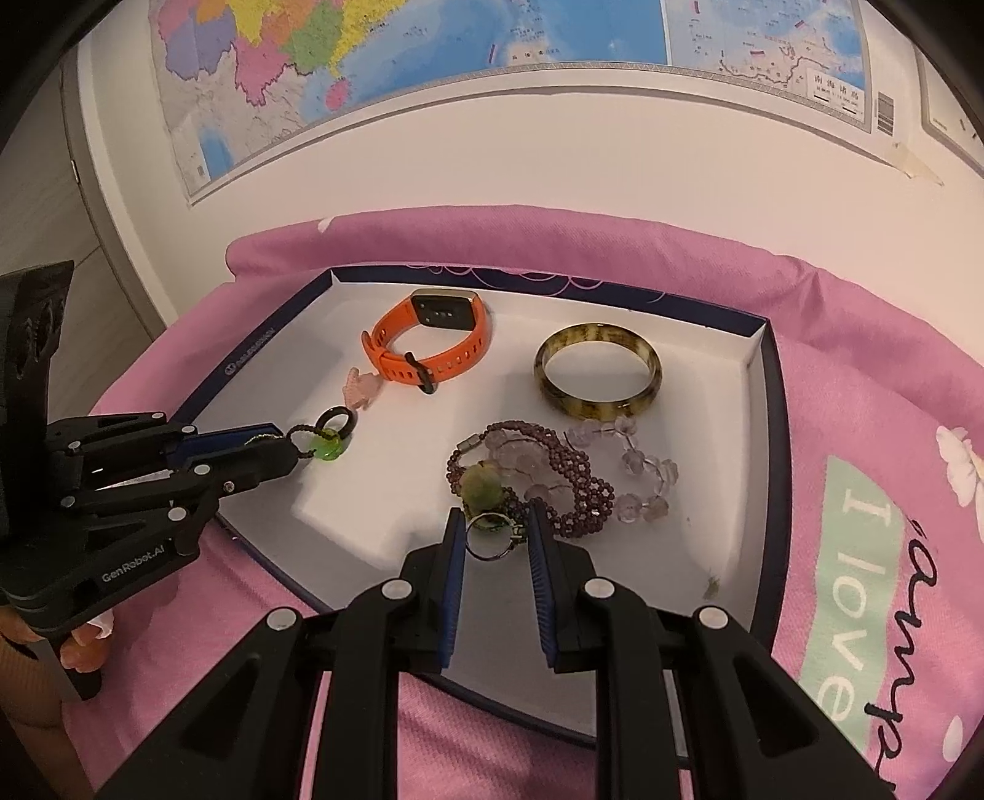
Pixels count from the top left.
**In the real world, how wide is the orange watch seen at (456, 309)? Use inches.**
2.6 in

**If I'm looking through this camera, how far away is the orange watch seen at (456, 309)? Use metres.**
0.205 m

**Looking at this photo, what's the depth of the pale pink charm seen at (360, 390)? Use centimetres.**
18.9 cm

